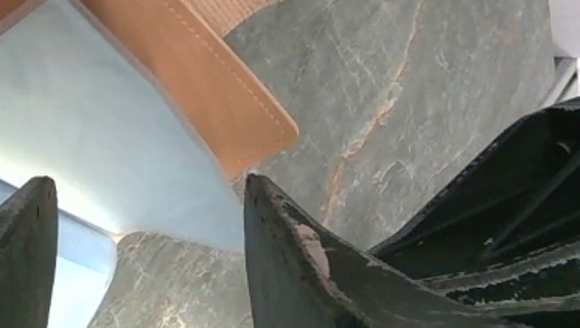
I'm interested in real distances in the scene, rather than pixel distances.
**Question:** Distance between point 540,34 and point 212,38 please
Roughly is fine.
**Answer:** 43 cm

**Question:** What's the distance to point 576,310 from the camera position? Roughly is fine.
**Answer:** 13 cm

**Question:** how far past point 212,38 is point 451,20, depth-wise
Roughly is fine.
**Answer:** 25 cm

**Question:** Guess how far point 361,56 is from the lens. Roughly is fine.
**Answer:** 34 cm

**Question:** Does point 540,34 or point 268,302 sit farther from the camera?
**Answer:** Point 540,34

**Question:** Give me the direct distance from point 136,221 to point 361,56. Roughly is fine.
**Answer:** 17 cm

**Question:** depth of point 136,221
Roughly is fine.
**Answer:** 21 cm

